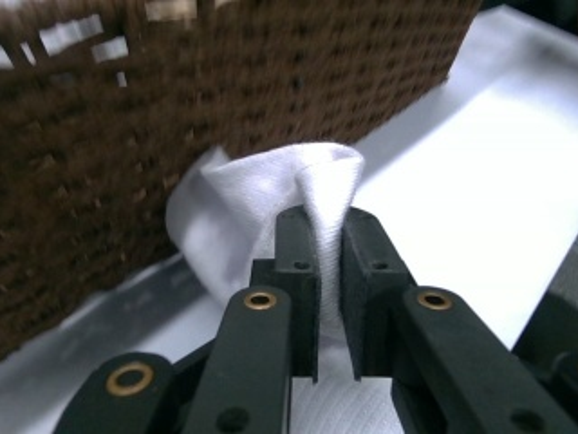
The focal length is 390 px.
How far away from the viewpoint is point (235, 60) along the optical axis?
136 millimetres

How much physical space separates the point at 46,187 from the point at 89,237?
0.031 m

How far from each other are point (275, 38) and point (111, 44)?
2.47 inches

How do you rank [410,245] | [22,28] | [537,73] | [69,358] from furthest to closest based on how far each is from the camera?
[537,73] > [410,245] > [69,358] > [22,28]

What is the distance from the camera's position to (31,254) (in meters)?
0.126

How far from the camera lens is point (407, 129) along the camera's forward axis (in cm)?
28.5

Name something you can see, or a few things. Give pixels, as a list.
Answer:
- white sock (261,205)

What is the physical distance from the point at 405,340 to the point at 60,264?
0.123 meters

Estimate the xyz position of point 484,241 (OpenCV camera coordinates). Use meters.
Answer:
(0.113, 0.014, 0.228)

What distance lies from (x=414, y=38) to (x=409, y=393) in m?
0.215

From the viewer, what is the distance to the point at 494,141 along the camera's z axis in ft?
0.951

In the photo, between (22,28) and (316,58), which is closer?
(22,28)

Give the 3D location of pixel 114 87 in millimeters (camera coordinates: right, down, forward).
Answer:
(-49, -37, 109)

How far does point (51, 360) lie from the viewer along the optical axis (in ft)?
0.512

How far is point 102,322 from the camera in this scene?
6.62 inches

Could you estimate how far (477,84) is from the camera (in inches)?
13.31

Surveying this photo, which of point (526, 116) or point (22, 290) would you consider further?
point (526, 116)

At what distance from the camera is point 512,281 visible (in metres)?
0.213
